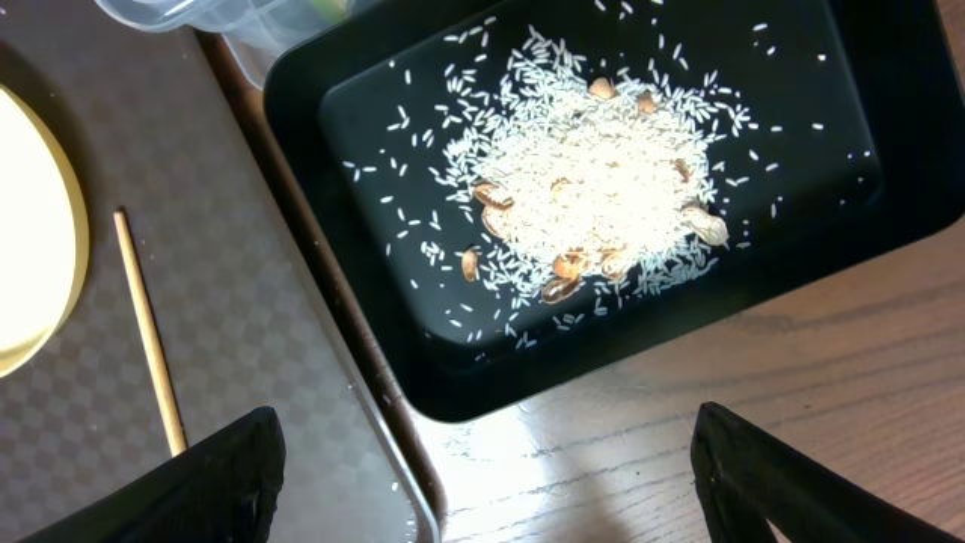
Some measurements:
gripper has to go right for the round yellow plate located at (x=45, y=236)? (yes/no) no
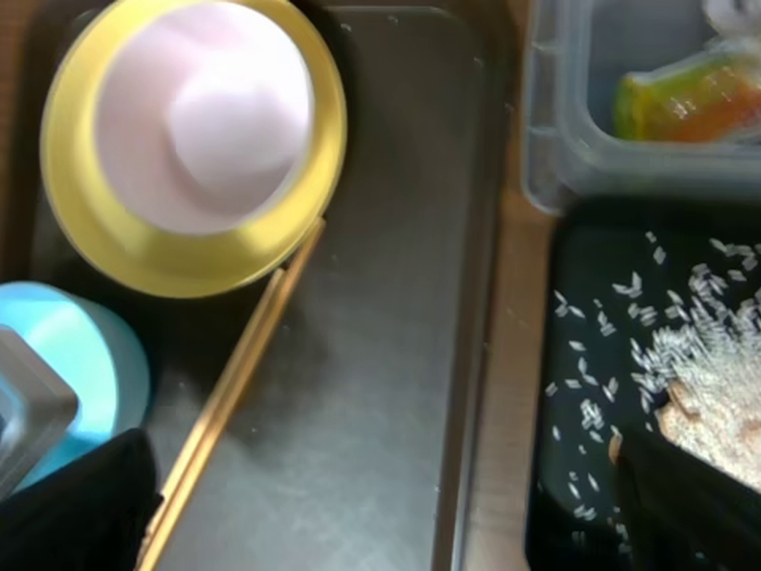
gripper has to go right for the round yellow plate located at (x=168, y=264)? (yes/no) no
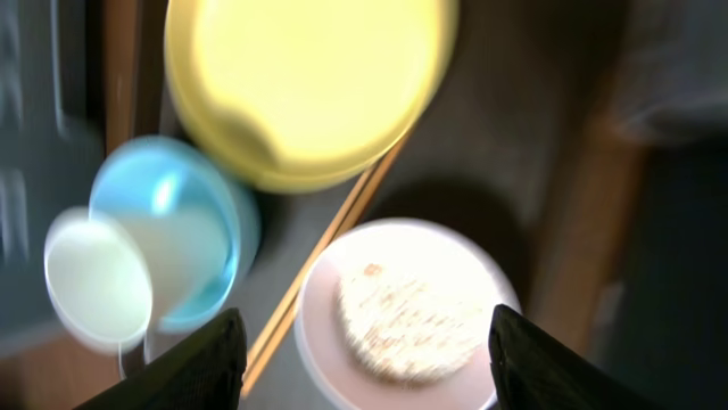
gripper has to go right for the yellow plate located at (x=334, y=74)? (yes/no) no
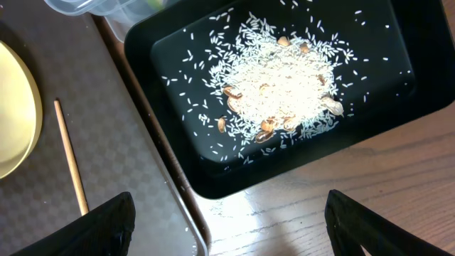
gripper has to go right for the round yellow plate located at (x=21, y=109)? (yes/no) no
